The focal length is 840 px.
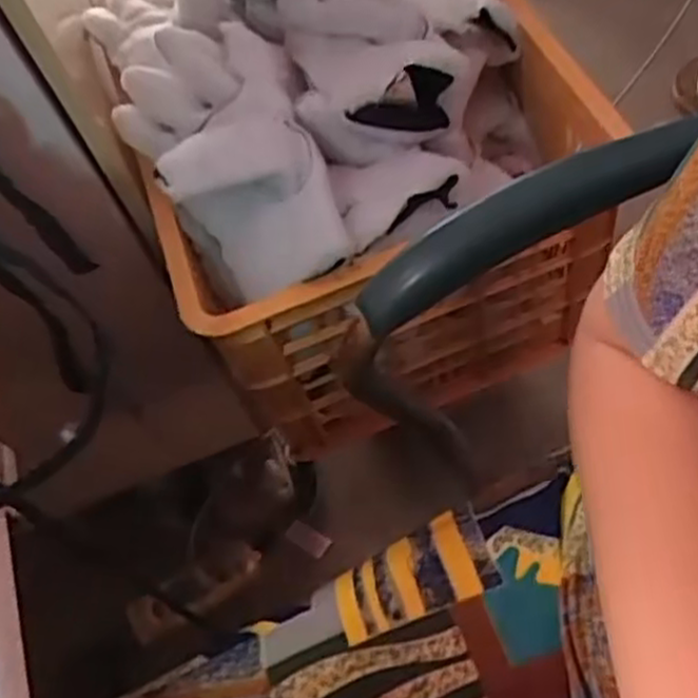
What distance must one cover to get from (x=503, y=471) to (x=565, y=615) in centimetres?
67.2

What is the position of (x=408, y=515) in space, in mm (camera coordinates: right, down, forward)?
(77, 214, 1094)

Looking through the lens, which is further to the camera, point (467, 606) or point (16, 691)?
point (467, 606)

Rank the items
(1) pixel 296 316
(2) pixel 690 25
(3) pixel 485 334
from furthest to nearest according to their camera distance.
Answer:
(2) pixel 690 25 > (3) pixel 485 334 > (1) pixel 296 316

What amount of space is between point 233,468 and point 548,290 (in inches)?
21.12

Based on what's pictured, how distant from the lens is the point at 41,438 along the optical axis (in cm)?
85.7

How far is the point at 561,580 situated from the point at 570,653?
39 mm

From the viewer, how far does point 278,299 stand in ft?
2.038

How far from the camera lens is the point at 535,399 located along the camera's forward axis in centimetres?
104.3

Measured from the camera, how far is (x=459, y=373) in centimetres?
82.6

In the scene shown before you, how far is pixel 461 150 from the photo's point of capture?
0.744m

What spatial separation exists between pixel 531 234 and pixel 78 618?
31.53 inches

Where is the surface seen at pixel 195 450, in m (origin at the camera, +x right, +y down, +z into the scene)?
(-0.199, 0.131, 1.099)

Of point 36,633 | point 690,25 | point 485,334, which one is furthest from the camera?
point 690,25

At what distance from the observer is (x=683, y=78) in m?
1.337

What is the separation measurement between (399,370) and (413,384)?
0.039 meters

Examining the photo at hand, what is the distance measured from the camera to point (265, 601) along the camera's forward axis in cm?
105.4

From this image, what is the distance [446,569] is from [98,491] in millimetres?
706

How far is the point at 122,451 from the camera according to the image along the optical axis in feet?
3.374

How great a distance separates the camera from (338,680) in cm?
45.5

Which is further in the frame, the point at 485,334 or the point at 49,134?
the point at 485,334

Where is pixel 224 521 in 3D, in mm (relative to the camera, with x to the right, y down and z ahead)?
(-155, 214, 1057)

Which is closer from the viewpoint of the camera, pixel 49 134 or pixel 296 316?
pixel 49 134
